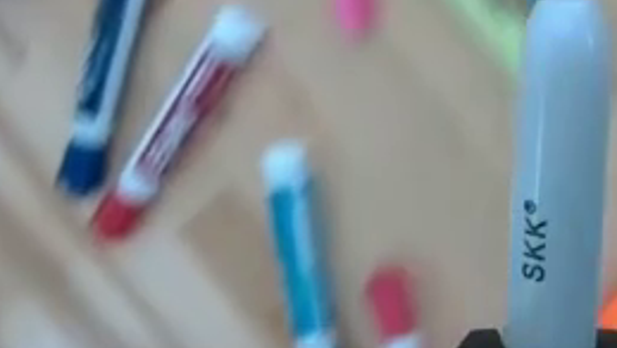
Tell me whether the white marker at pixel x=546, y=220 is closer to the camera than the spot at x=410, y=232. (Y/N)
Y
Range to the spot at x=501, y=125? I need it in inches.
11.9 in
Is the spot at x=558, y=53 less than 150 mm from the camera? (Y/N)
Y
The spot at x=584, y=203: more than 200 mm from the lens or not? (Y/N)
N
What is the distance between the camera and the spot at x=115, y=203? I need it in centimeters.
35.9 cm
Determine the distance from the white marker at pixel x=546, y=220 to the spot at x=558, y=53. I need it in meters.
0.019 m
